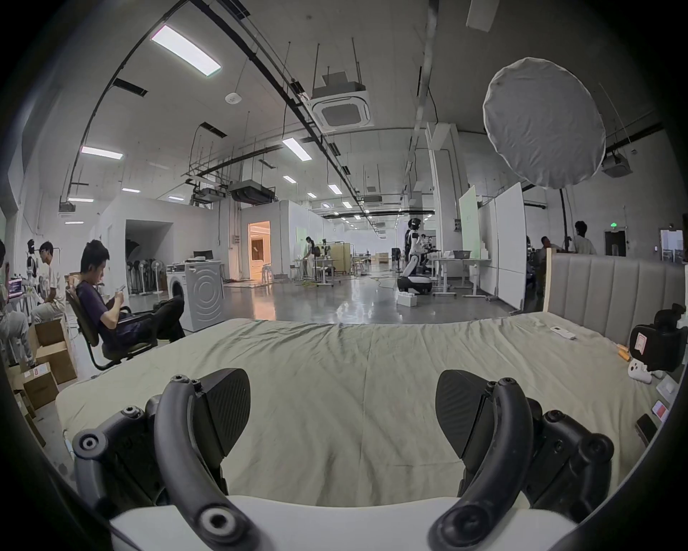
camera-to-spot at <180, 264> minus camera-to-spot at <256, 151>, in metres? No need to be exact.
Roughly -2.4 m.
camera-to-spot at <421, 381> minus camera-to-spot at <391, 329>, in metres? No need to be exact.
Roughly -0.4 m.
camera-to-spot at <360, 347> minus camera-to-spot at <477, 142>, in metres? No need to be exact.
Roughly -4.4 m.
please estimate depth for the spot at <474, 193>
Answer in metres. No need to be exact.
The depth is 3.2 m.
